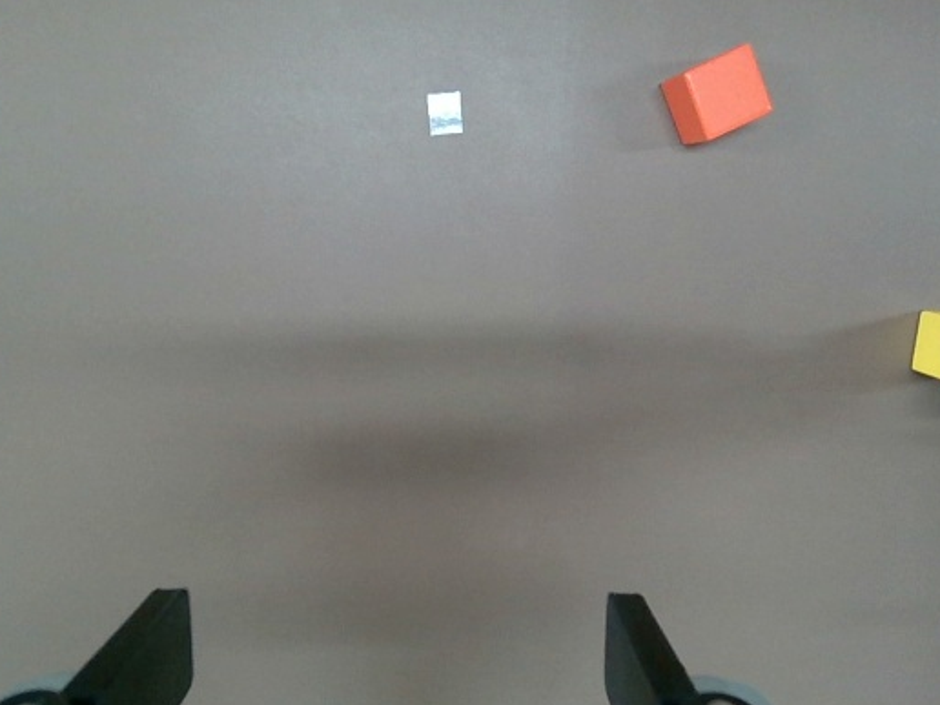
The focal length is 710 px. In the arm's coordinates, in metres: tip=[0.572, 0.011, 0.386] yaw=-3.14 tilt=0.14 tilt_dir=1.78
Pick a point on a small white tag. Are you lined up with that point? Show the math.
Small white tag: pixel (445, 106)
Spot straight below the gripper: (416, 310)
Error right in the image ≈ 0.026 m
Error up in the image ≈ 0.151 m
Image right, in the arm's axes = (cos(yaw), sin(yaw)) = (cos(-3.14), sin(-3.14)) = (-1.000, -0.002)
Image up, in the arm's axes = (-sin(yaw), cos(yaw)) = (0.002, -1.000)
Move = error right × image right + error up × image up = 0.026 × (-1.000, -0.002) + 0.151 × (0.002, -1.000) = (-0.026, -0.151) m
Goal = tip + move = (0.572, 0.011) + (-0.026, -0.151) = (0.546, -0.140) m
Length of the move = √((-0.026)² + (-0.151)²) = 0.153 m
Lined up (within 0.02 m)? 0.153 ≥ 0.02, so no
